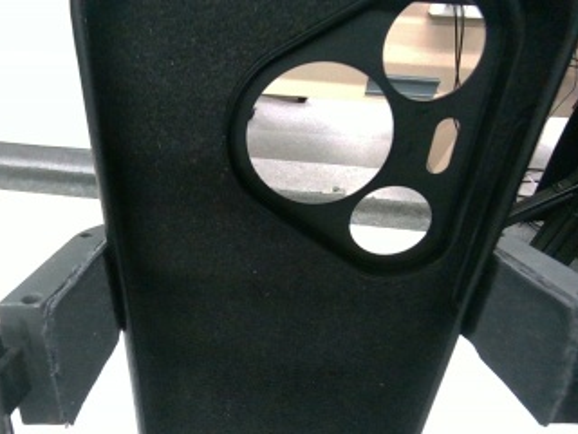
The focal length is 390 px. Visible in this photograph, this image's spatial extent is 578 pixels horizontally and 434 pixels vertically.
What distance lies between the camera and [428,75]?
1216 mm

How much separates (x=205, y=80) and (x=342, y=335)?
0.06m

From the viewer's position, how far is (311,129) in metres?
1.82

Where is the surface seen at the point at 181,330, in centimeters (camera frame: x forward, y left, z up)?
(8.2, 2.3, -2.4)

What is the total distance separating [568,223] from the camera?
3.611 feet

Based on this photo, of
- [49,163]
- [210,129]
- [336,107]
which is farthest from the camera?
[336,107]

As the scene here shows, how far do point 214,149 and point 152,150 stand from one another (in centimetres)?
1.1

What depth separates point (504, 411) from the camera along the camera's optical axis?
0.23 meters

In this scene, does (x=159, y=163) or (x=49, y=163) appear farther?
(x=49, y=163)

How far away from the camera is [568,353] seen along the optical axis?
0.07 m

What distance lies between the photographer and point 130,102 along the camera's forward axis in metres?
0.06

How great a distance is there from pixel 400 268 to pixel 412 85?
128.3 centimetres

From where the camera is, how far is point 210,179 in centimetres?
6.8

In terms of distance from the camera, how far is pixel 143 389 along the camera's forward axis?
90 mm

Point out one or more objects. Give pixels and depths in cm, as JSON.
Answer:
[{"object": "black phone case", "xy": [232, 272], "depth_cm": 7.6}]

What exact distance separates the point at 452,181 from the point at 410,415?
0.188 feet

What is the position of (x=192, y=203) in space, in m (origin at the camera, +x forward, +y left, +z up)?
(0.069, 0.017, 0.002)

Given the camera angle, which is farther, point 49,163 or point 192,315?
point 49,163
